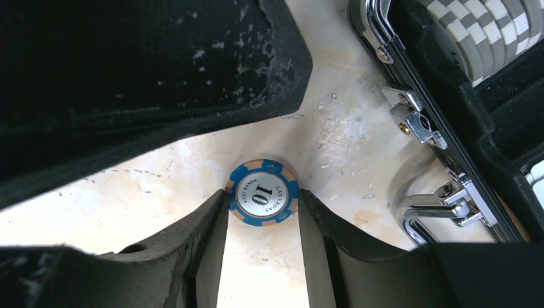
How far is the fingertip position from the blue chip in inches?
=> 0.2 inches
